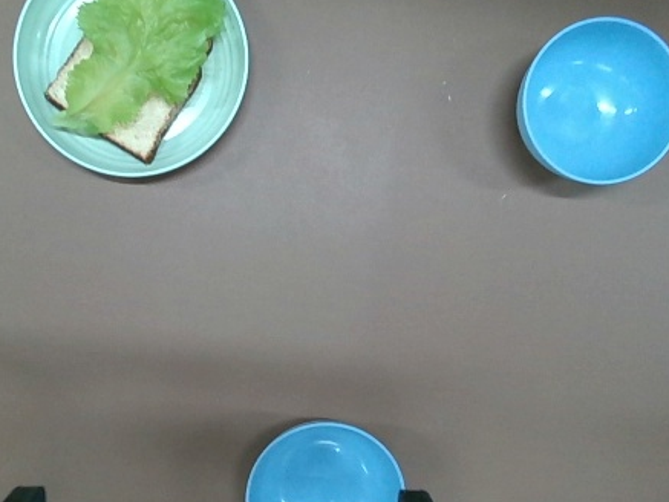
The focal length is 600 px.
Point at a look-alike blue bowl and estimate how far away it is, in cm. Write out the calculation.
Pixel: (602, 101)
Endpoints: (600, 17), (600, 184)
Apparent size = 184 - 17 = 167 px
Actual size ≈ 13.3 cm
Depth = focal length * actual size / apparent size = 600 * 13.3 / 167 = 47.8 cm
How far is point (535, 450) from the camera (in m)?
0.549
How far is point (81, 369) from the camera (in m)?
0.538
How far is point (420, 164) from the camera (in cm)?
52.6
